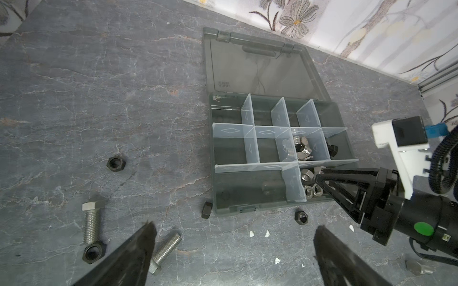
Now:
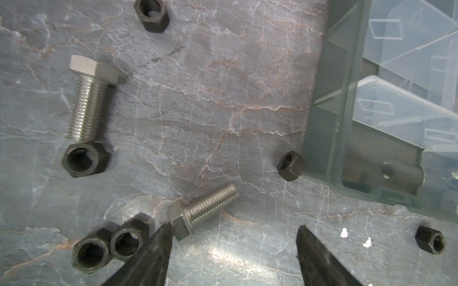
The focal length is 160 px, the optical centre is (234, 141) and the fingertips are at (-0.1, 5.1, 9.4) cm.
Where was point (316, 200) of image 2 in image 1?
[229, 222]
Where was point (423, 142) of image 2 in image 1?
[275, 167]
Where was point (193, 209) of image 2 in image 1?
[157, 255]
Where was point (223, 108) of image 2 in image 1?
[164, 194]
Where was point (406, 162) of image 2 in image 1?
[276, 179]
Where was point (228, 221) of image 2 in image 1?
[181, 255]
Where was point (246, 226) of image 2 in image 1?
[192, 253]
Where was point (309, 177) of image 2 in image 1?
[215, 213]
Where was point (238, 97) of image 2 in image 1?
[171, 184]
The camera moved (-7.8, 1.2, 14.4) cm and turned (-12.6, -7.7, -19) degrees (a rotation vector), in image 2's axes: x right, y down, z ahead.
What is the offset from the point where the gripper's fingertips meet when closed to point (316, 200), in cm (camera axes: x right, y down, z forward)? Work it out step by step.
Match in image 1: (229, 222)
Lens distortion: small
Corrected for the turn = (229, 222) rotated by (12.6, 7.7, 19) degrees = (231, 180)
Parallax in x = 231 - 316 = -85 px
Pixels from centre = 231 - 234 = -3 px
Depth = (focal length × move right - pixels from centre × move ahead) / parallax = (160 × (-7.8) - (-3) × 14.4) / (-85) = (-1248 - (-43.2)) / (-85) = -1204.8 / (-85) = 14.2 cm
Right of the camera ≈ 7.3 cm
Down from the camera ≈ 4.9 cm
Offset = (right, down, depth) - fingertips = (7.3, 4.9, 14.2) - (-0.1, 5.1, 9.4) = (7.4, -0.2, 4.8) cm
Between the fingers? no
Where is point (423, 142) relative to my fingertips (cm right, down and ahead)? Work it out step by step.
Match in image 1: (275, 167)
Lens distortion: small
Corrected for the turn = (275, 167) rotated by (12.6, 7.7, 19) degrees = (292, 148)
Parallax in x = 292 - 423 = -131 px
Pixels from centre = 292 - 234 = 58 px
Depth = (focal length × move right - pixels from centre × move ahead) / parallax = (160 × (-7.8) - 58 × 14.4) / (-131) = (-1248 - 835.2) / (-131) = -2083.2 / (-131) = 15.9 cm
Right of the camera = (x - centre x) × depth / focal length = (423 - 234) × 15.9 / 160 = 18.8 cm
Down from the camera = (y - centre y) × depth / focal length = (142 - 141) × 15.9 / 160 = 0.1 cm
Offset = (right, down, depth) - fingertips = (18.8, 0.1, 15.9) - (-0.1, 5.1, 9.4) = (18.9, -5.0, 6.5) cm
Between the fingers? no
